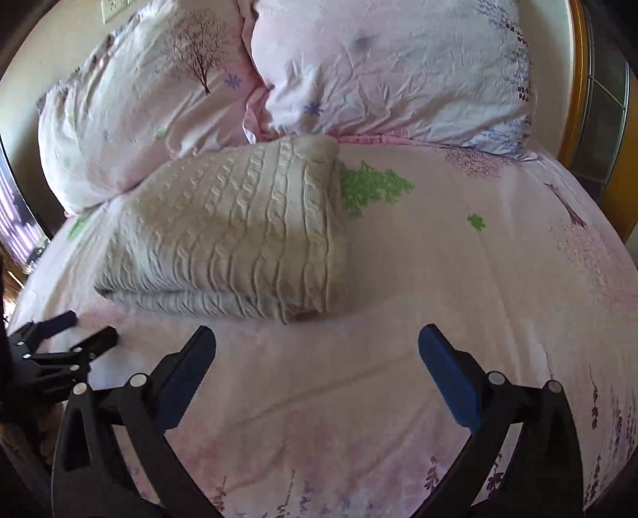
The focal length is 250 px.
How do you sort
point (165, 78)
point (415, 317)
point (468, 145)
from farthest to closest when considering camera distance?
point (468, 145)
point (165, 78)
point (415, 317)

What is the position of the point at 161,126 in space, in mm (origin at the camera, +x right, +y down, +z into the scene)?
(-236, -200, 271)

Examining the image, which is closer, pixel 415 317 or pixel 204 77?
pixel 415 317

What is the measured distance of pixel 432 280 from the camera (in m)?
0.156

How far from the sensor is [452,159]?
0.936 ft

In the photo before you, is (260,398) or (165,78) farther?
(165,78)

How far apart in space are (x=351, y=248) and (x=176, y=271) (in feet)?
0.415

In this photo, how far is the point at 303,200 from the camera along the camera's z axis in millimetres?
154

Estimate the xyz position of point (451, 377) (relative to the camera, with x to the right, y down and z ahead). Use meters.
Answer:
(0.050, 0.044, 0.075)

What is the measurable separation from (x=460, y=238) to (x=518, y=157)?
28.5 cm

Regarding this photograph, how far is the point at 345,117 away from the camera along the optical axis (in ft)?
0.900

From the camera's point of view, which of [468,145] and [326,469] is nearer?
[326,469]

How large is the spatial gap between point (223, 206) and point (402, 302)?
144mm

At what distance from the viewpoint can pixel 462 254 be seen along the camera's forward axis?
0.170 m

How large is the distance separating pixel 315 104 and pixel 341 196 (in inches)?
5.28

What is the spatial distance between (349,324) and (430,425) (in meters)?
0.078

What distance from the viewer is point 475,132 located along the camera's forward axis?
0.266m

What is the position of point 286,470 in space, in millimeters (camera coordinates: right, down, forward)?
(-16, 108, 91)

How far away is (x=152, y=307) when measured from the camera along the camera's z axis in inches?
6.60

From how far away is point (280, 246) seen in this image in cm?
14.0

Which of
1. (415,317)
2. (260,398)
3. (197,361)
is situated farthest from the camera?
(415,317)

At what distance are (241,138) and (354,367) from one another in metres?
0.340

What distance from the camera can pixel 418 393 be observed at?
110 mm
